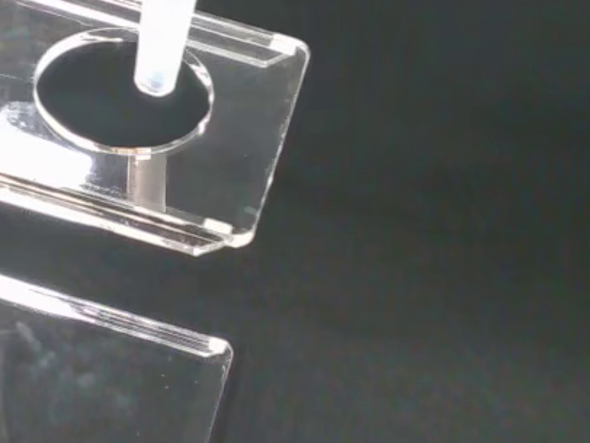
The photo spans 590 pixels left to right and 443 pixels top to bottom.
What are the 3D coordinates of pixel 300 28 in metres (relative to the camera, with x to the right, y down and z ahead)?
(0.003, -0.121, 0.558)

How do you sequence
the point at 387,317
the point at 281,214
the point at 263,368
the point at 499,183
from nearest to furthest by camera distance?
1. the point at 263,368
2. the point at 387,317
3. the point at 281,214
4. the point at 499,183

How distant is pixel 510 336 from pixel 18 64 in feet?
0.954

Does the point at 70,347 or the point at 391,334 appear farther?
the point at 391,334

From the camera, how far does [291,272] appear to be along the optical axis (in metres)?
0.438

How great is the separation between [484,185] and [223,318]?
177 mm

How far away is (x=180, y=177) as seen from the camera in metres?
0.214

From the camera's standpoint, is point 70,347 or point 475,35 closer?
point 70,347

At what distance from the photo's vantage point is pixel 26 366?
376 mm

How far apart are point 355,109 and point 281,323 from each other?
0.520ft

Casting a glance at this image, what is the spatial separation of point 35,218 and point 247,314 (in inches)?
4.51

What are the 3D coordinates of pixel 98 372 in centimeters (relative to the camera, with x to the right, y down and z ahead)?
(-8.5, 6.6, 38.1)

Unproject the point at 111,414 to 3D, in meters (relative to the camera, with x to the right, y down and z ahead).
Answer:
(-0.077, 0.082, 0.370)

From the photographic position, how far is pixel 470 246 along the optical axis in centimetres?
47.1

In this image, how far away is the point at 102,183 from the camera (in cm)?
21.0

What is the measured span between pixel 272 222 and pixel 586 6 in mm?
309

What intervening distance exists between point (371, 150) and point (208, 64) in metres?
0.270

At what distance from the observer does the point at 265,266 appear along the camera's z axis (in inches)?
17.18

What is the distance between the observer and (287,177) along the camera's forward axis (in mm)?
477

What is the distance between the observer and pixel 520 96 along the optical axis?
0.556m

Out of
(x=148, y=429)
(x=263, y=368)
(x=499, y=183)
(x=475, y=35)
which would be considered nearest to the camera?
(x=148, y=429)

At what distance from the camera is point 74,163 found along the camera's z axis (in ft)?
0.697

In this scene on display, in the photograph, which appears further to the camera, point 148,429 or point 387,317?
point 387,317
